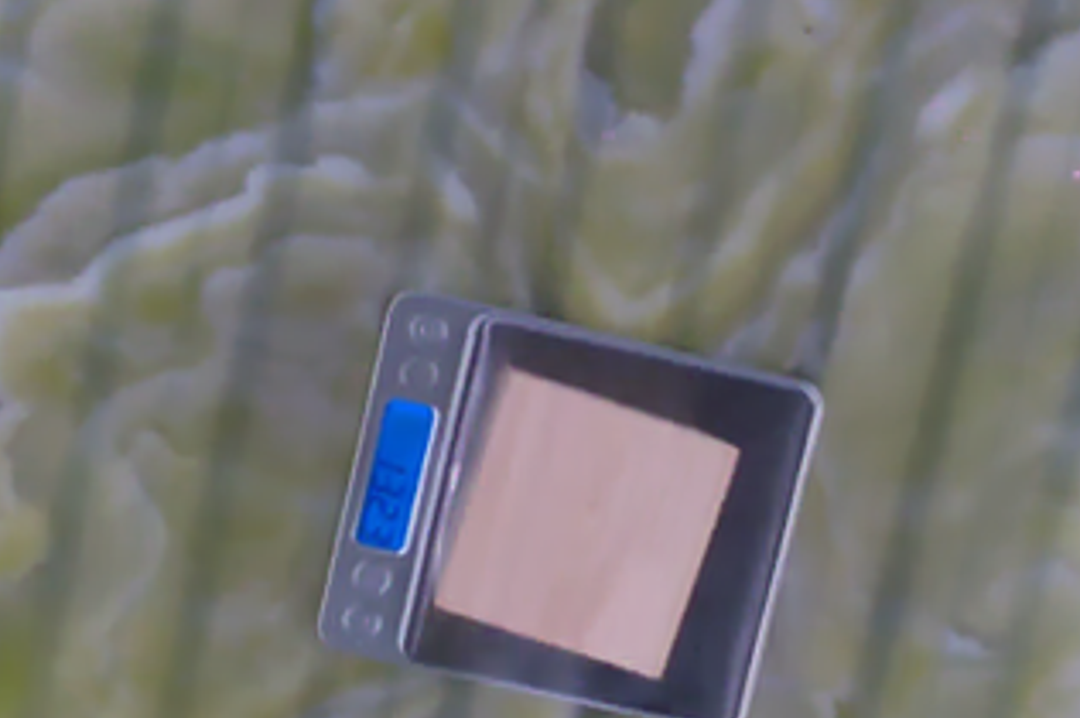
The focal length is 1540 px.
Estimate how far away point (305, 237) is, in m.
0.441
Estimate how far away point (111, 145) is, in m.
0.435
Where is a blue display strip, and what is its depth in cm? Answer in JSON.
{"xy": [408, 418], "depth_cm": 43.8}
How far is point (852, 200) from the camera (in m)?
0.448
